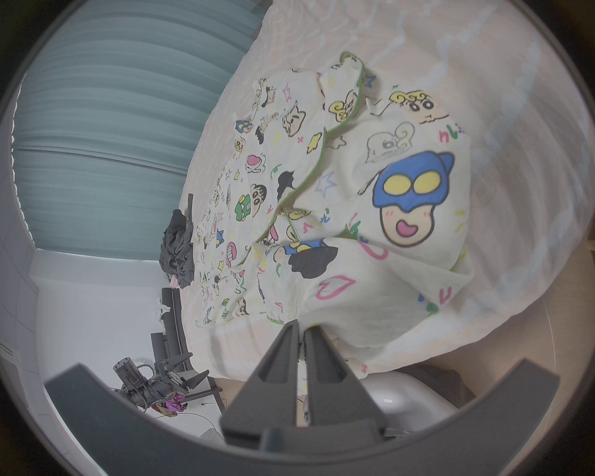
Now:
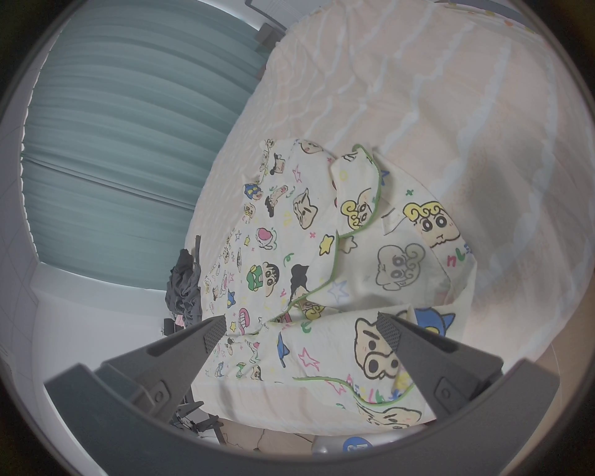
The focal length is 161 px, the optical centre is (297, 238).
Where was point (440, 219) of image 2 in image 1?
[427, 103]
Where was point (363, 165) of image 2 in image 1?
[350, 70]
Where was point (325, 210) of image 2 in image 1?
[314, 114]
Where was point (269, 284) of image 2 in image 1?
[255, 203]
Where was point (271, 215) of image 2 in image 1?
[260, 142]
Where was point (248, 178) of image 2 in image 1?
[240, 118]
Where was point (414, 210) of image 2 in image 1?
[399, 96]
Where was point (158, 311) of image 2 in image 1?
[155, 281]
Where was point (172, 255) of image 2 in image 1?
[166, 218]
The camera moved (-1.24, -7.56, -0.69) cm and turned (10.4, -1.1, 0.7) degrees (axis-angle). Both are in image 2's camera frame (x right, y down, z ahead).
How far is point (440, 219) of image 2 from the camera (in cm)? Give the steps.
Same point in image 1: (427, 103)
Lens distortion: too large to triangulate
Estimated depth ≈ 10.2 cm
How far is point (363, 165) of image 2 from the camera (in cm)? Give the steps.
Same point in image 1: (350, 70)
Lens distortion: too large to triangulate
Estimated depth ≈ 14.5 cm
